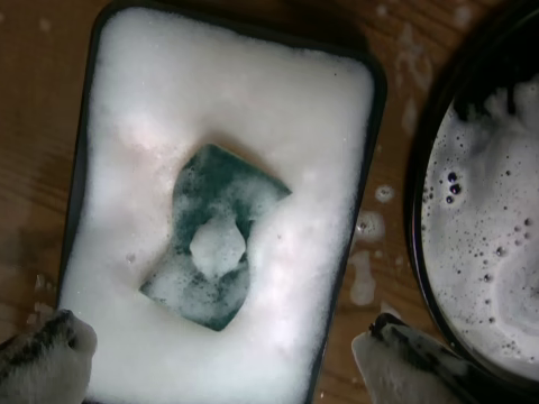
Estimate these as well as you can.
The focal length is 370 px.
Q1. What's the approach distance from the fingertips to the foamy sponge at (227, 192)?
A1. 15.0cm.

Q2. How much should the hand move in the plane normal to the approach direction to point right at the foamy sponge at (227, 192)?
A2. Right 0.2cm; down 2.8cm.

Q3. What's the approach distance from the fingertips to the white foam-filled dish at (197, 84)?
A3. 17.0cm.

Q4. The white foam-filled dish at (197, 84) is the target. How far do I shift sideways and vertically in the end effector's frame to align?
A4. Left 1.7cm; up 3.8cm.

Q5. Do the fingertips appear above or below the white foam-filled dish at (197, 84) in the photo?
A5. Below.

